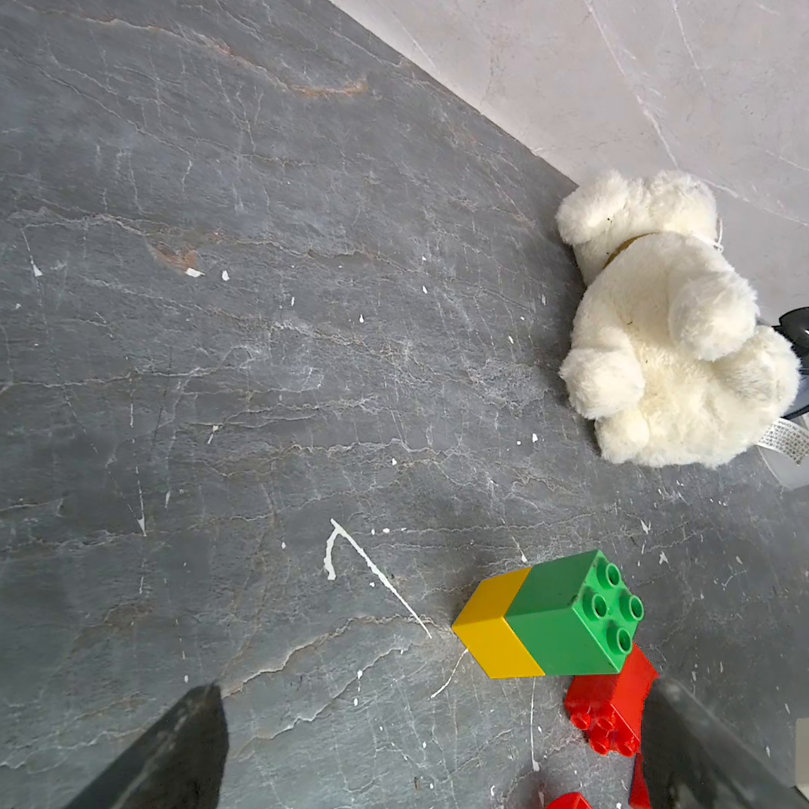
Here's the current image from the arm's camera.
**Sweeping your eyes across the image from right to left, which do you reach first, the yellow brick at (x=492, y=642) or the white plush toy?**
the white plush toy

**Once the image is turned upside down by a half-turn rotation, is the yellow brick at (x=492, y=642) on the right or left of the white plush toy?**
right

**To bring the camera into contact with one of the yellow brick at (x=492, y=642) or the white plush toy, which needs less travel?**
the yellow brick

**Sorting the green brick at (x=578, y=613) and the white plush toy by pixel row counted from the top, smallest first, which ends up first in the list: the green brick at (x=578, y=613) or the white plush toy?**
the white plush toy

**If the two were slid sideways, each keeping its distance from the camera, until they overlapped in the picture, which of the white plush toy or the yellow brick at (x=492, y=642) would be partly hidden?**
the white plush toy

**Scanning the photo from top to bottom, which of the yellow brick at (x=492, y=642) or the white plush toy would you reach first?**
the white plush toy

